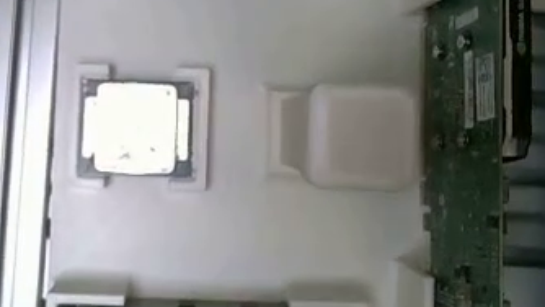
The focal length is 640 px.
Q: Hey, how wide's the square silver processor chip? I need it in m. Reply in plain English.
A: I'd say 0.051 m.
